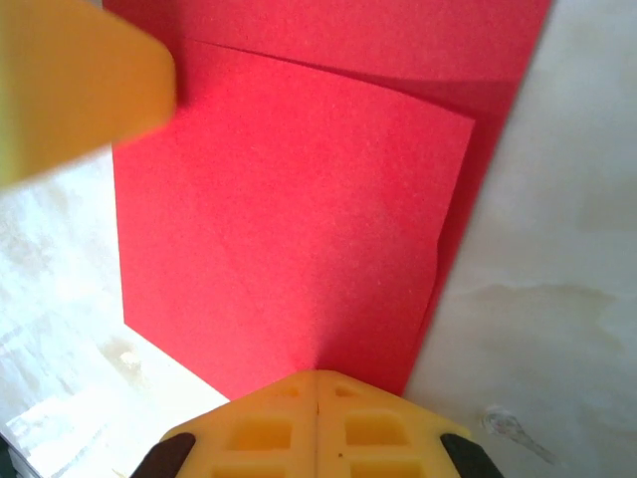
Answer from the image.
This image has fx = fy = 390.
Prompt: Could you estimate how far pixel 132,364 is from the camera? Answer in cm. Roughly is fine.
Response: ~14 centimeters

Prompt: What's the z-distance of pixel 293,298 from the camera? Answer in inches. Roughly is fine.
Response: ~3 inches

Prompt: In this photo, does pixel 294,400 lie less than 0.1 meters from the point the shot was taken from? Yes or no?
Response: yes

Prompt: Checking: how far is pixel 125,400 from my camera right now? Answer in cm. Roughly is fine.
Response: ~15 centimeters

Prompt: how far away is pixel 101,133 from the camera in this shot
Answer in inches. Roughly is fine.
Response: ~3 inches

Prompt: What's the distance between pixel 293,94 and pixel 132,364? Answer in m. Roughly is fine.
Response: ~0.12 meters

